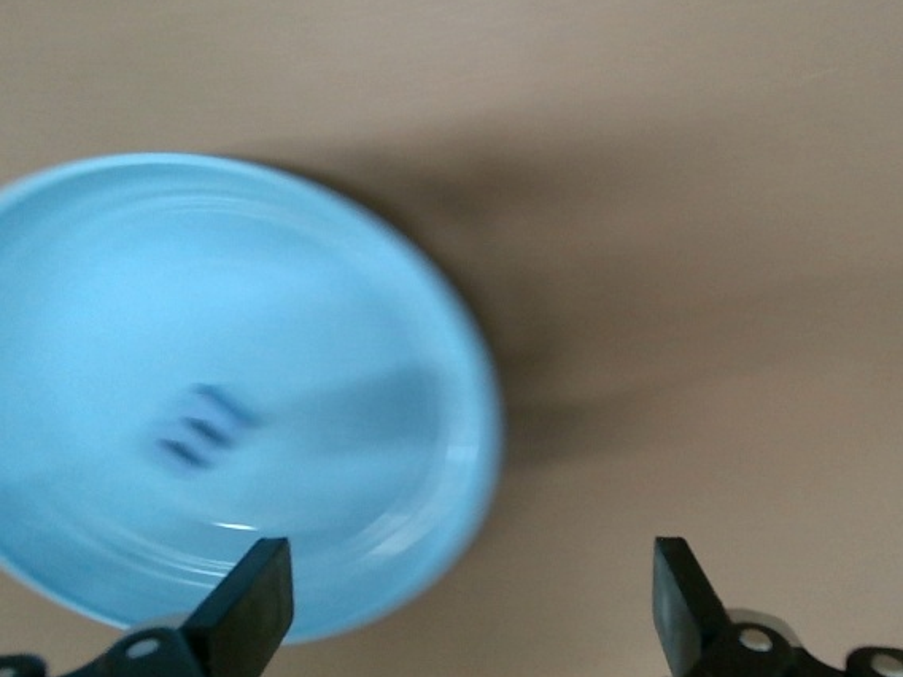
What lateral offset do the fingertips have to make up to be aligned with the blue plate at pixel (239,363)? 9.1 centimeters left.
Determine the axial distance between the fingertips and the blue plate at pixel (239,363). About 6.5 centimeters.
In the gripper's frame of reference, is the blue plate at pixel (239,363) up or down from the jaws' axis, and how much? 4.0 centimeters up.
